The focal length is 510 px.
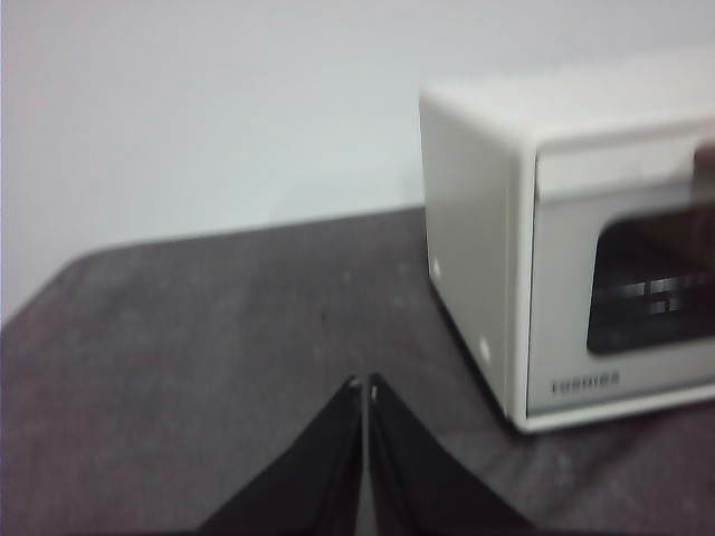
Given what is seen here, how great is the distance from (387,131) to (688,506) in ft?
1.772

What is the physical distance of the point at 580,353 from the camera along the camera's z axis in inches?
11.15

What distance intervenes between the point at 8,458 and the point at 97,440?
2.52 inches

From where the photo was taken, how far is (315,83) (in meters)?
0.650

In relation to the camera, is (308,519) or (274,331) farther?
(274,331)

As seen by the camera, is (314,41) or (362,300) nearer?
(362,300)

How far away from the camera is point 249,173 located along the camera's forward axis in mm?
698

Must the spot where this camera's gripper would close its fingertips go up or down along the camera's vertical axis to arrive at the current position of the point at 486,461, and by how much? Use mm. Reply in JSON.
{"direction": "down", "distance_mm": 94}

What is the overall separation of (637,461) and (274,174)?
54.9 centimetres

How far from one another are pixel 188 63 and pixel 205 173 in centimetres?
14.0

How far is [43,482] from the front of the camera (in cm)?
34.5

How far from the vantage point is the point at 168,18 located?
1.983 feet

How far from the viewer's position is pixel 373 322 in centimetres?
47.8

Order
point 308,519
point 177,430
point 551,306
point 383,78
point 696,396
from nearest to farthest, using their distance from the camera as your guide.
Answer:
1. point 308,519
2. point 551,306
3. point 696,396
4. point 177,430
5. point 383,78

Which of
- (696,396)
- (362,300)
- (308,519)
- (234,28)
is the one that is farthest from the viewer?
(234,28)

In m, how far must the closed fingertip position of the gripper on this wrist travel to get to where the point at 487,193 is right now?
0.169

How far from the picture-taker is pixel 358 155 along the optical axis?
0.699 meters

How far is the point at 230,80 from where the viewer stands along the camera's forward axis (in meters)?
0.641

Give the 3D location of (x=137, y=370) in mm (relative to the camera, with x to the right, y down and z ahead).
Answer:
(-202, 90, 452)

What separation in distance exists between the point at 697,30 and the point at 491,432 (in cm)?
63.6

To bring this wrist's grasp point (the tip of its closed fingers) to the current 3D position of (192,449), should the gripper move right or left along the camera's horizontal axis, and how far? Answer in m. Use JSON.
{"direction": "left", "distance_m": 0.121}

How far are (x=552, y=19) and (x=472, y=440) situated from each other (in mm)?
551

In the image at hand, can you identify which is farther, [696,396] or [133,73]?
[133,73]

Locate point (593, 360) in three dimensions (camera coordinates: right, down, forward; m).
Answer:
(0.128, 0.052, 0.287)

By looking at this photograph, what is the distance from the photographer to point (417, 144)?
70.0 centimetres

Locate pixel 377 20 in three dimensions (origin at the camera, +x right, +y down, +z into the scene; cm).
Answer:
(1.4, -30.4, 62.4)

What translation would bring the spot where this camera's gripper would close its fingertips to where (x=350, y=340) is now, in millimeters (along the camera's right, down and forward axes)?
(-14, 37, 323)
